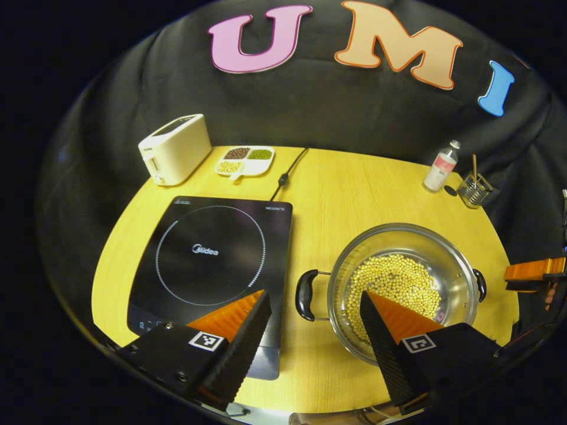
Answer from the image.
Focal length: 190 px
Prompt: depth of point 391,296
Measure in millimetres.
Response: 234

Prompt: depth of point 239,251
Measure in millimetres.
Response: 276

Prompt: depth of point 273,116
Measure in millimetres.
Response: 469

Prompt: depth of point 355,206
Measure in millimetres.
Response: 388

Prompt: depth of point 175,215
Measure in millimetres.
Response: 327

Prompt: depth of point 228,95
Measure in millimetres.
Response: 422

